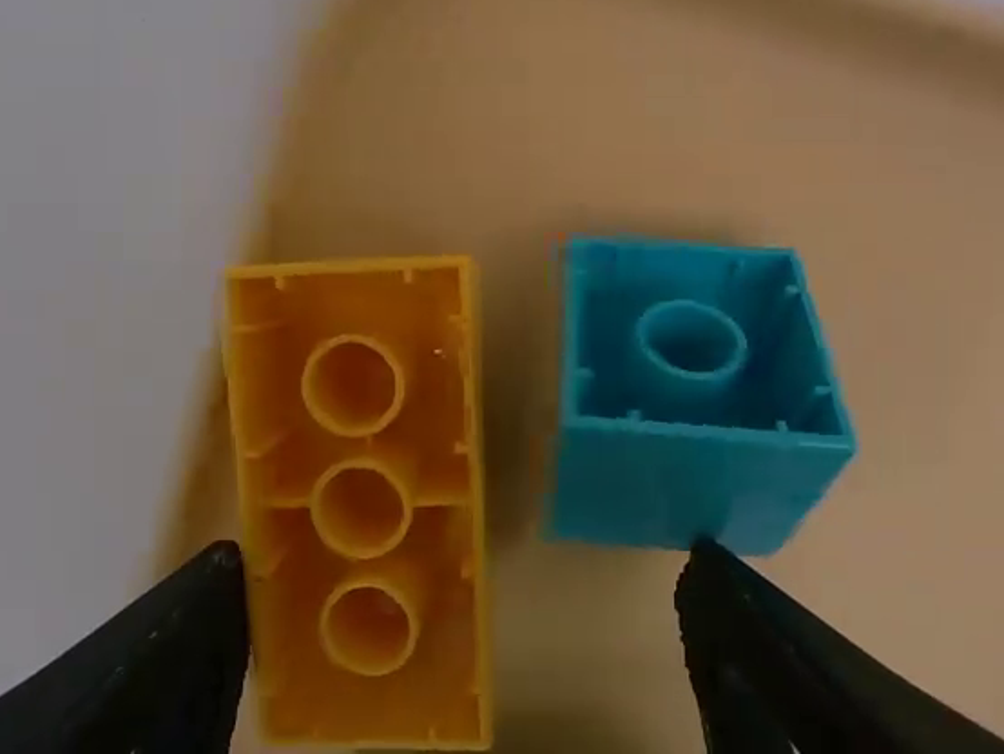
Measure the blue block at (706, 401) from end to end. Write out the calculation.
Actual span ≈ 3.8 cm
Endpoints: (696, 536), (718, 247)
Span in the image = √((718 − 696)² + (536 − 247)²) = 290 px
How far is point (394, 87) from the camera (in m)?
0.109
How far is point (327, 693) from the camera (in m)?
0.093
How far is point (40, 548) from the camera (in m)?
0.125
